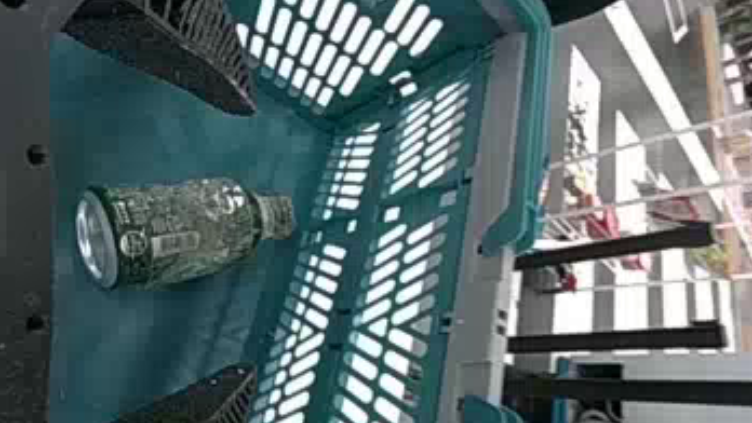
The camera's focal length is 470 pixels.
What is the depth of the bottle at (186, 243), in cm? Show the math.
True span: about 6.3 cm
Endpoints: (183, 185), (189, 280)
Span in pixels = sqrt((189 - 183)^2 + (280 - 185)^2) = 95 px
Depth = focal length * true span / span in pixels = 470 * 6.3 / 95 = 31.2 cm
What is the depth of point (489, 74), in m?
0.32
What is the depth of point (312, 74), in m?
0.40
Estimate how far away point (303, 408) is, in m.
0.31
